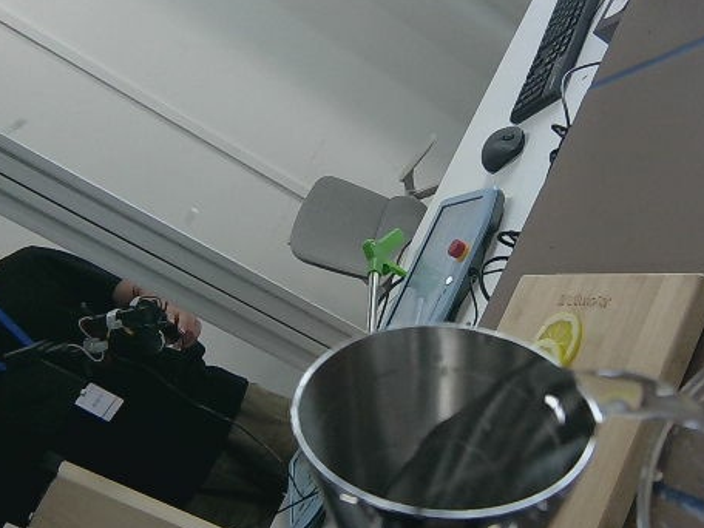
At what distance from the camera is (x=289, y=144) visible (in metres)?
2.65

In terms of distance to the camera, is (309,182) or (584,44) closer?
(584,44)

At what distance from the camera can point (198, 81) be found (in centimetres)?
256.8

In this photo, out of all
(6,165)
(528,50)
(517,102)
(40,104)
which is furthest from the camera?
(40,104)

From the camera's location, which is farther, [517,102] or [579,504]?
[517,102]

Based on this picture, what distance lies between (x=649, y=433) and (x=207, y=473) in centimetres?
135.0

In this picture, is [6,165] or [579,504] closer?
[579,504]

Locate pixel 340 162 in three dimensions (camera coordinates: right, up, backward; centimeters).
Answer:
(-4.3, 38.2, -270.4)

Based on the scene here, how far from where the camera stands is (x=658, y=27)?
727mm

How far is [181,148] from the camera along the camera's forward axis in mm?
2545

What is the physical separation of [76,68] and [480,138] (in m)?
1.64

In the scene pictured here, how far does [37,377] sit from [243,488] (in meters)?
0.62

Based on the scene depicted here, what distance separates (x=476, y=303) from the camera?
1.01 meters

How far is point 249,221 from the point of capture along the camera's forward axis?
102.37 inches

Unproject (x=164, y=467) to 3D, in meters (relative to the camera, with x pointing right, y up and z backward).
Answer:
(-0.414, -0.449, -1.620)

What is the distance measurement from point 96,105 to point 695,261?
2.33m

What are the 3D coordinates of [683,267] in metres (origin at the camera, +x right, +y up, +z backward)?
(0.237, -0.003, -0.507)

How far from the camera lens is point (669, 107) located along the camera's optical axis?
632mm

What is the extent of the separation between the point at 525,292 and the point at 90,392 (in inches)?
47.29

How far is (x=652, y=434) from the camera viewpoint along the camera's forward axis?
446 mm

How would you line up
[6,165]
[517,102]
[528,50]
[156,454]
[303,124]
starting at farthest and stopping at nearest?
[303,124], [156,454], [528,50], [517,102], [6,165]

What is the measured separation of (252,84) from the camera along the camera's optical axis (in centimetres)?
262.2

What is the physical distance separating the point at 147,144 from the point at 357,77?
2.687 feet
